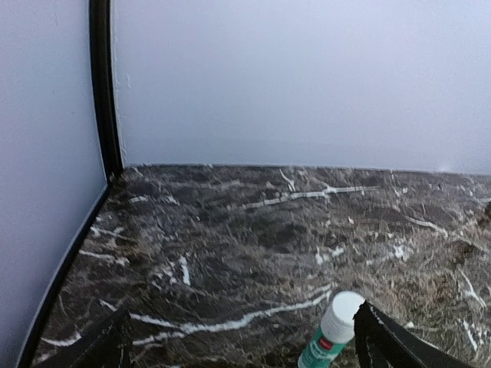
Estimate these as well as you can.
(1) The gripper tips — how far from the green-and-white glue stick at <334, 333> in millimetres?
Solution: Approx. 71mm.
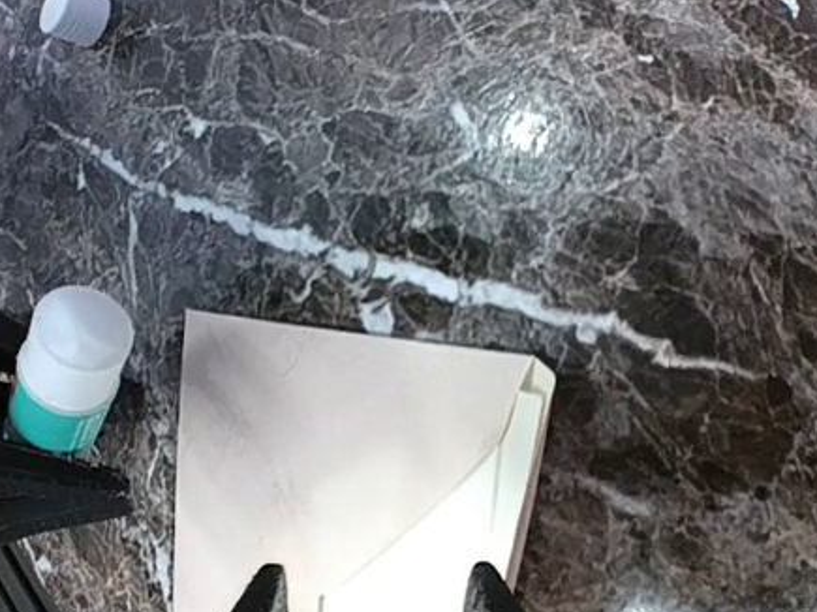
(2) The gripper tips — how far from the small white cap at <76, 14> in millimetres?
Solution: Approx. 239mm.
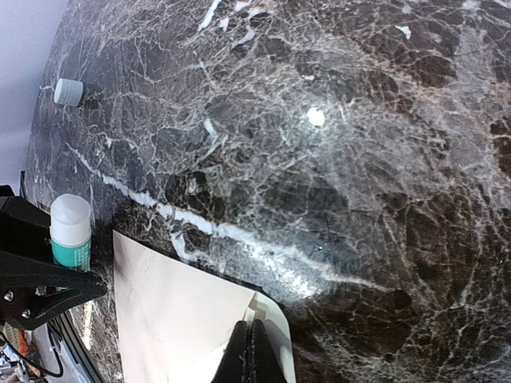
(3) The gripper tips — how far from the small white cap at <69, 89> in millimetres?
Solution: Approx. 235mm.
